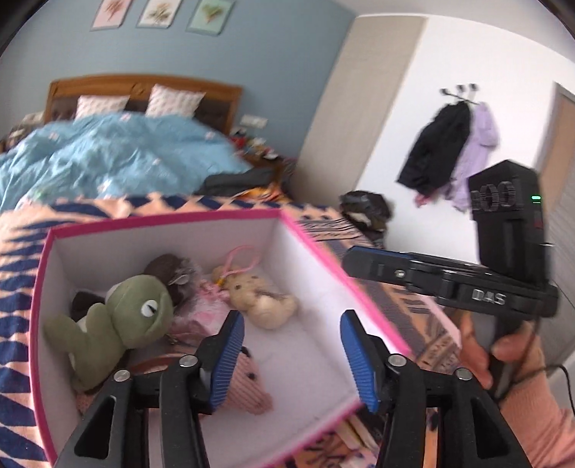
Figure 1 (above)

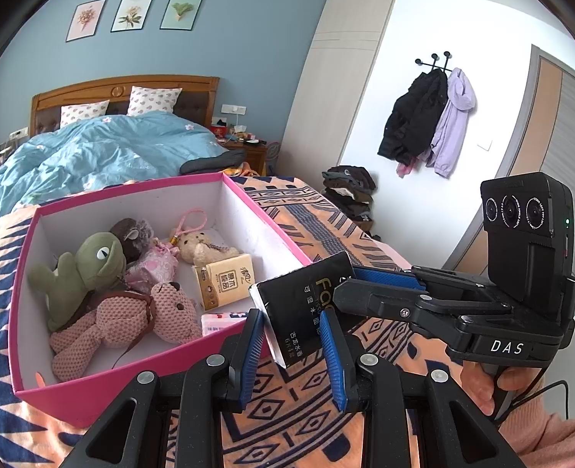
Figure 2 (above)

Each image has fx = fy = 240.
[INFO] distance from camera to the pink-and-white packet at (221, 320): 204 millimeters
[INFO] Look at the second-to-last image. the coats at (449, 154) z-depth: 1071 millimeters
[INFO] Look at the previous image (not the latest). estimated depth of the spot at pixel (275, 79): 1868 millimeters
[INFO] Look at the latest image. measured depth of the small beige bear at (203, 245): 270 millimeters
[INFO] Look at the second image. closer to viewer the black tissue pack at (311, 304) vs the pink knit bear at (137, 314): the black tissue pack
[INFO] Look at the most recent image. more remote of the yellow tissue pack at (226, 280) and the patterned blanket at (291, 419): the yellow tissue pack
